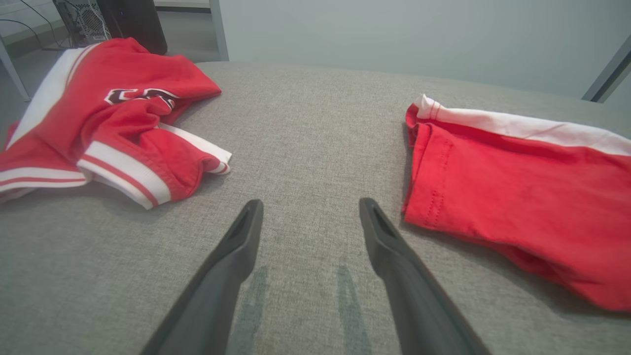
Of the point at (171, 42) and the point at (575, 337), which sits deeper in the scene? The point at (171, 42).
depth from camera for the point at (243, 94)
Use millimetres. Approximately 282 mm.
Please tell me the depth of the point at (454, 30) as seen from the camera. Use millimetres. Approximately 534 mm.
